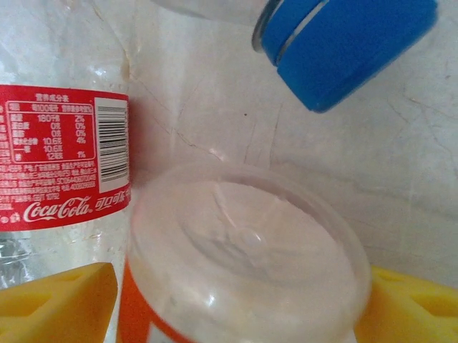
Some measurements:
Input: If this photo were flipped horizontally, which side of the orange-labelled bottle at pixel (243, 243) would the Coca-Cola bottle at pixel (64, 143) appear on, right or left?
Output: right
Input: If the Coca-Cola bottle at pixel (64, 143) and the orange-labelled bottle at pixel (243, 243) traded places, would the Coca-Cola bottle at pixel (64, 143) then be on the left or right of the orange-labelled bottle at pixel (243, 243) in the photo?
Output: right
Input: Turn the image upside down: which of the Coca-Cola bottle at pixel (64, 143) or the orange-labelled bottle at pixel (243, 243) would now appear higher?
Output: the orange-labelled bottle
